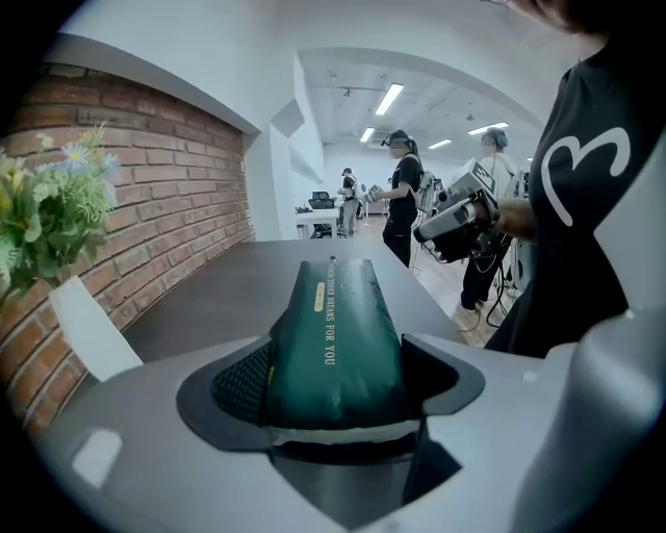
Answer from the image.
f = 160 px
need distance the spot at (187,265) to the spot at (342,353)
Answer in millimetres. 671 mm
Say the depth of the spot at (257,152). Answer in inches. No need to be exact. 30 in
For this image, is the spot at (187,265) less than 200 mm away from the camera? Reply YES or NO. NO
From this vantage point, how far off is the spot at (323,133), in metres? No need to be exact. 3.80 m
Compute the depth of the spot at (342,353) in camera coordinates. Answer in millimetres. 78 mm
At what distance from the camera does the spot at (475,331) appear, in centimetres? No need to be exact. 111 cm
